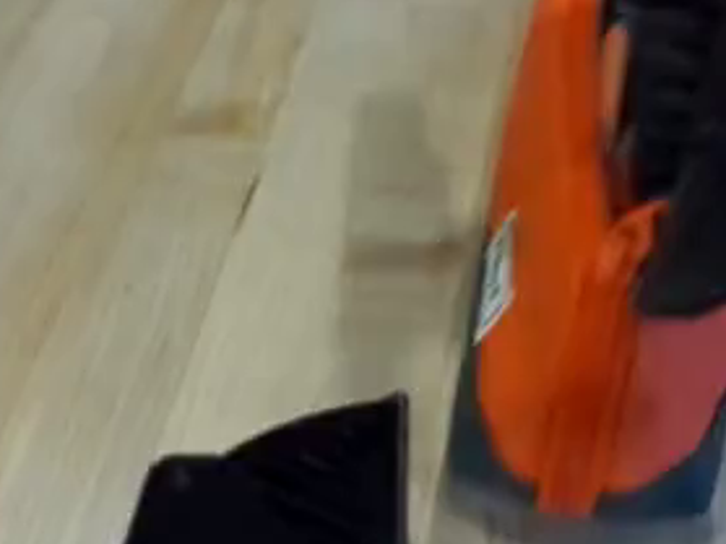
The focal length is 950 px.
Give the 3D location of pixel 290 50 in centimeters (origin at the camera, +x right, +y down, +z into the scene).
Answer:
(-3.2, -10.0, 44.1)

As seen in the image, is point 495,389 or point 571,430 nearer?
point 571,430

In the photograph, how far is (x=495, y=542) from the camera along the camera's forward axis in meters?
0.29

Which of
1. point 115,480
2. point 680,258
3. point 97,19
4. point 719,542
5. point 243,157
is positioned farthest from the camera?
point 97,19

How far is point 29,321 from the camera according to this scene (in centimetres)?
36.2

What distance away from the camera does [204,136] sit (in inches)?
16.23

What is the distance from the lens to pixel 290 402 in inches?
12.89

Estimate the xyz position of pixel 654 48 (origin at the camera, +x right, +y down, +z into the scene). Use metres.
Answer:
(0.066, -0.050, 0.215)

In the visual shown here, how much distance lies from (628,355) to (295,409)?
5.51 inches

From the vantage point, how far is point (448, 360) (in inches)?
13.02

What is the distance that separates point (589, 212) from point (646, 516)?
0.11m

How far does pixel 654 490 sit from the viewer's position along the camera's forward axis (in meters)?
0.26

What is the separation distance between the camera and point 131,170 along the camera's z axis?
1.328 ft

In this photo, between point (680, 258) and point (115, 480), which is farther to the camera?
point (115, 480)

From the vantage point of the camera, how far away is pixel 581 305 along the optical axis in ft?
0.70

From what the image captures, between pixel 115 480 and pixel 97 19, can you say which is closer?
pixel 115 480

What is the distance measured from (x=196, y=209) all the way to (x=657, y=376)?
0.22m

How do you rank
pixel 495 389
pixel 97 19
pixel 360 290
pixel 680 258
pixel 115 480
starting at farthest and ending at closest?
pixel 97 19
pixel 360 290
pixel 115 480
pixel 495 389
pixel 680 258

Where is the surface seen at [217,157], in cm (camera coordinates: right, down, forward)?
(-6.0, -4.7, 40.4)

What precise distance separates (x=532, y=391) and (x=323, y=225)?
16.2cm

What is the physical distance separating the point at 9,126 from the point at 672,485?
1.054 ft

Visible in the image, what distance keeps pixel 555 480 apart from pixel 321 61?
0.847ft

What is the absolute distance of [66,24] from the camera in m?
0.47
